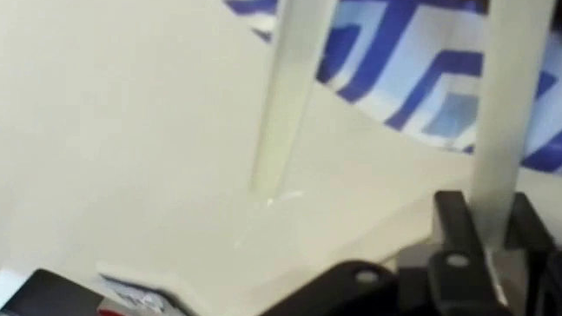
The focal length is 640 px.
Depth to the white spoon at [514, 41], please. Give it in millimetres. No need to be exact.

about 127 mm

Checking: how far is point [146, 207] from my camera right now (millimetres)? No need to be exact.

about 363 mm

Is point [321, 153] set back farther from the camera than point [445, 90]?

yes

